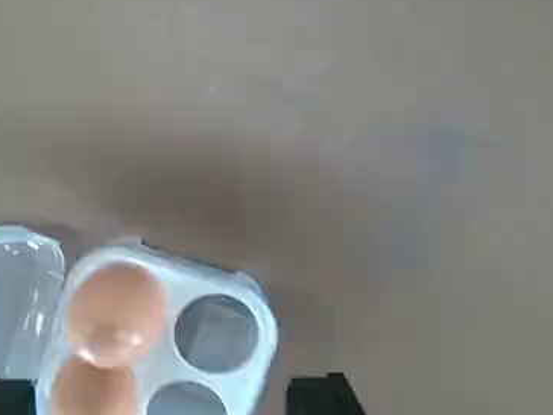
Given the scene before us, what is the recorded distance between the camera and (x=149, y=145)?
0.952 feet

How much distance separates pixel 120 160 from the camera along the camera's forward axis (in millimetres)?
290

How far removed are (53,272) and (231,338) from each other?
0.098 m

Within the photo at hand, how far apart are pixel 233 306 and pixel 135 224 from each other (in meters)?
0.065

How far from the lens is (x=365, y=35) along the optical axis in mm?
290

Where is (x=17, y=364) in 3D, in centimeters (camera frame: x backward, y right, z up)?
(-26.7, -12.3, -7.5)

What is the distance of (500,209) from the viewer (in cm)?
31.1

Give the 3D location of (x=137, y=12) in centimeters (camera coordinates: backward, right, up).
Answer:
(-27.9, -6.8, 9.5)

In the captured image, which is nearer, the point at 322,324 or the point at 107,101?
the point at 107,101

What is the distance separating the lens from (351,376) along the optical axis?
0.321m

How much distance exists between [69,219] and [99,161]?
0.034m

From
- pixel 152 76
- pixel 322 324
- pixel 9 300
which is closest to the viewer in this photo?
pixel 9 300

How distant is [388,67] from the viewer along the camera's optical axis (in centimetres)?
29.4

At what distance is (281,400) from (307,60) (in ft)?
0.585

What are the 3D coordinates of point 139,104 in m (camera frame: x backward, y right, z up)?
(-0.286, -0.069, 0.051)

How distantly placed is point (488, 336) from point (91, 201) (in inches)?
8.59

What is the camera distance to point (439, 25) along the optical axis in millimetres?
292

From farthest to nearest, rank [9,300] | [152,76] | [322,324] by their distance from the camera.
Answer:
[322,324]
[152,76]
[9,300]

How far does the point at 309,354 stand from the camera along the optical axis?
316 millimetres

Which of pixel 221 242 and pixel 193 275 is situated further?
pixel 221 242

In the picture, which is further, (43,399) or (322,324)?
(322,324)

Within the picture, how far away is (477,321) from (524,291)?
2.8 cm

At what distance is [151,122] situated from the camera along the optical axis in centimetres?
28.8
